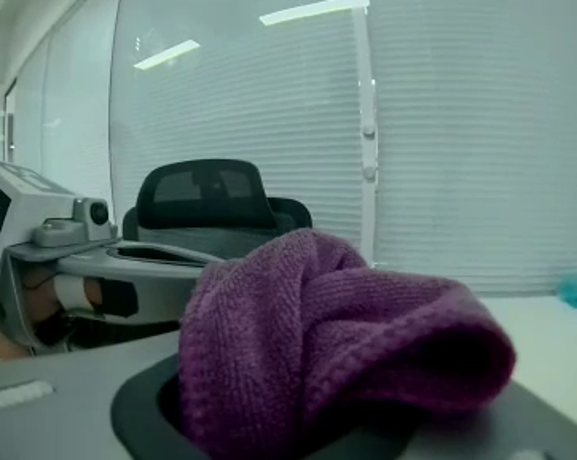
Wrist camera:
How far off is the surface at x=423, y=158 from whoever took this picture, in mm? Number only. 536
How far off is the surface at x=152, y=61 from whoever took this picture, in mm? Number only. 712
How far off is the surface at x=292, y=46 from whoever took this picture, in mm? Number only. 554
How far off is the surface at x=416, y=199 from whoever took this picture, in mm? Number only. 564
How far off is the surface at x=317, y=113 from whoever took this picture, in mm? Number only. 582
